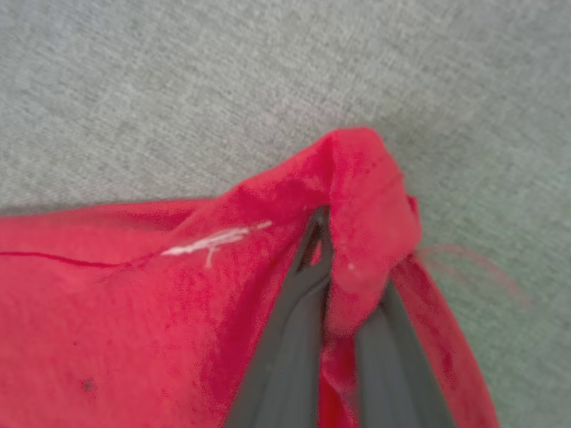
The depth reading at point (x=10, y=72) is 0.104 meters.
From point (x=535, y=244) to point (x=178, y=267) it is 0.094 meters.
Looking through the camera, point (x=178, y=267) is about 0.102 meters away.
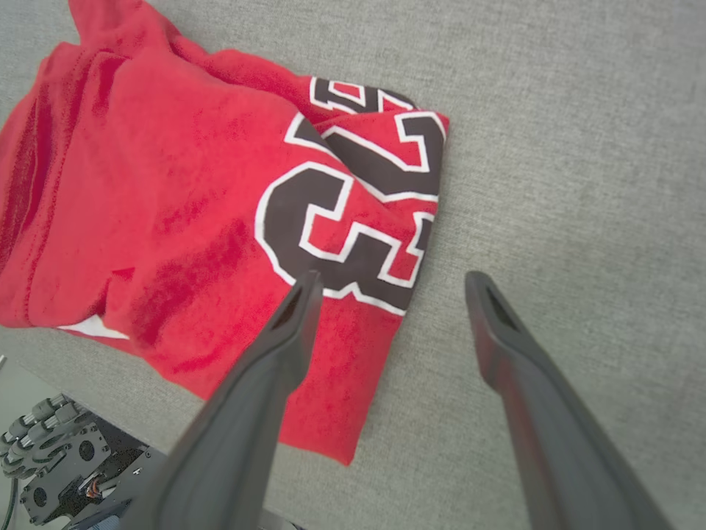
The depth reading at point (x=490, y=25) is 0.157 meters.
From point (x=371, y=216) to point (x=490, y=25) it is 0.112 meters.
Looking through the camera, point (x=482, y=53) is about 0.157 meters away.
